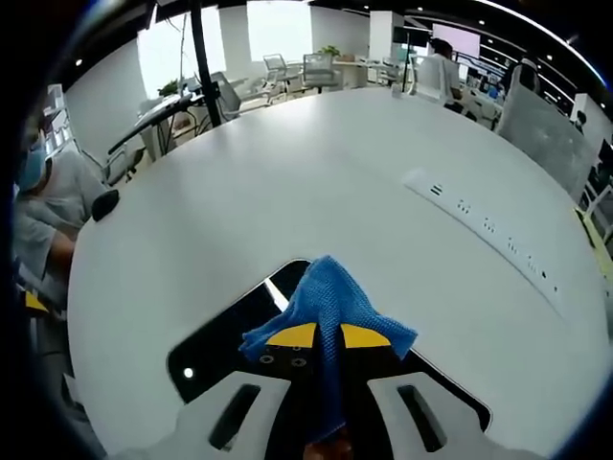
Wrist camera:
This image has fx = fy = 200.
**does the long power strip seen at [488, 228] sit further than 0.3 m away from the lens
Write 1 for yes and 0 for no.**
0

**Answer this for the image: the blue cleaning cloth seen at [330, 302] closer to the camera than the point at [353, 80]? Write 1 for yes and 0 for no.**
1

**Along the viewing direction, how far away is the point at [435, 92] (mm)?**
1257

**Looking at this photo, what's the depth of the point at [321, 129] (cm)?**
34.5

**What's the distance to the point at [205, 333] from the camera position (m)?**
0.127

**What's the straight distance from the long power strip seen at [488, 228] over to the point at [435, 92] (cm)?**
186.8

